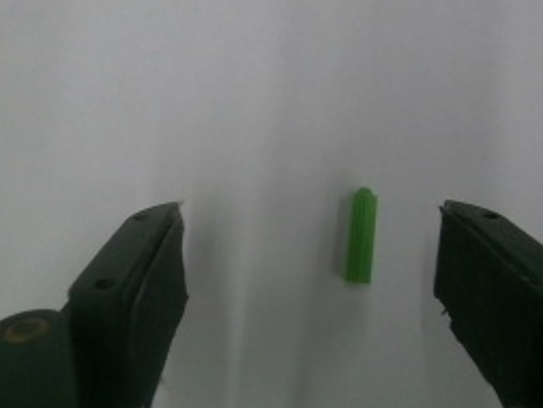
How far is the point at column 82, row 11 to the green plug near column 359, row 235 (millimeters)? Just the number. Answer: 97
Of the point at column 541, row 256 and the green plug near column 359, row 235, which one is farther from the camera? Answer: green plug near column 359, row 235
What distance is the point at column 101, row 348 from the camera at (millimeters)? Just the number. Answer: 64
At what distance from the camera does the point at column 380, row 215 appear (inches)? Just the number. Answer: 5
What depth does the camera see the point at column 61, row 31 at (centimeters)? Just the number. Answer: 13
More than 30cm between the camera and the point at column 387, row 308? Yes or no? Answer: No
